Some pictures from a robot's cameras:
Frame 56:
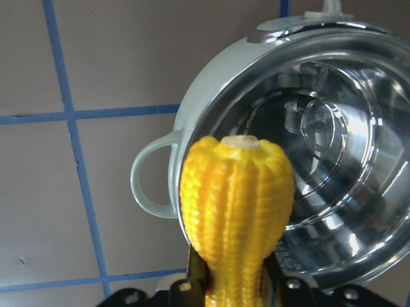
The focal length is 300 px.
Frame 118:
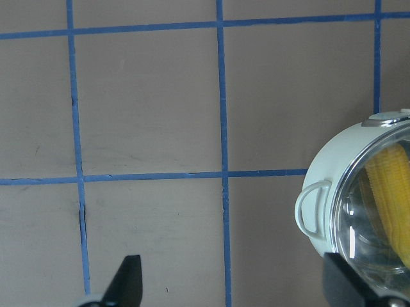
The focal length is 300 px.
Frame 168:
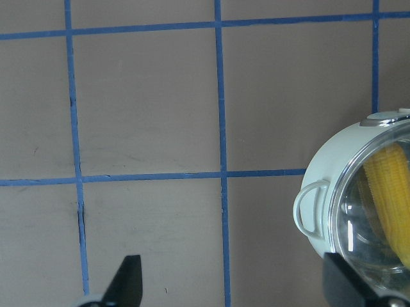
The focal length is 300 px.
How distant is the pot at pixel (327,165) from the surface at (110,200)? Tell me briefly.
Roughly 342 mm in a straight line.
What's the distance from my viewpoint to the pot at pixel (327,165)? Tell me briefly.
383 mm from the camera.
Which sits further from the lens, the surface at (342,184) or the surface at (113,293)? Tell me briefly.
It's the surface at (342,184).
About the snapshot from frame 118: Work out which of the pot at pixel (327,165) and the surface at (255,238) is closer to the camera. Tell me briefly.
The pot at pixel (327,165) is nearer.
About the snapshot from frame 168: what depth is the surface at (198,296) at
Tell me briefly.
Depth: 498 mm.
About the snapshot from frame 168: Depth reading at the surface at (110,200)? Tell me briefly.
Its depth is about 493 mm.
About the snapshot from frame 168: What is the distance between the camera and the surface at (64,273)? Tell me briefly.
The surface at (64,273) sits about 505 mm away.
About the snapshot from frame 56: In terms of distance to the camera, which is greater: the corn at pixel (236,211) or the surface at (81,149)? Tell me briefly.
The surface at (81,149) is further.
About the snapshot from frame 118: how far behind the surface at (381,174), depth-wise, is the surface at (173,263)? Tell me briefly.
113 mm.
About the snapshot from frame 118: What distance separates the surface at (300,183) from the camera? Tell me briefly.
Looks like 477 mm.
